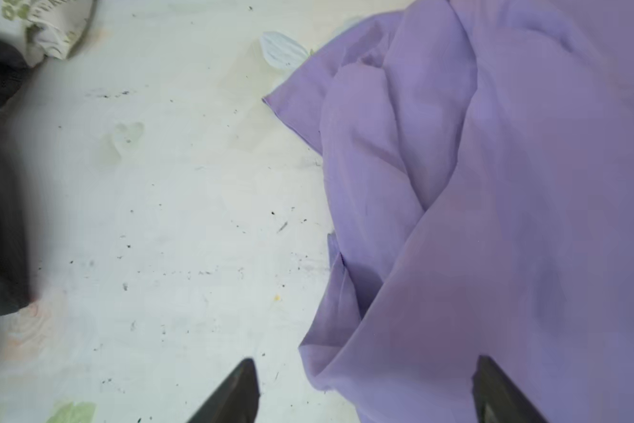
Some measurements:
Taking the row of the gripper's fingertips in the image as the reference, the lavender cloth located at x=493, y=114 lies above it.
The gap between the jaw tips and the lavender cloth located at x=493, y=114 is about 16.3 cm.
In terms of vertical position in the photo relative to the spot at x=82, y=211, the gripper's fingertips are further down.
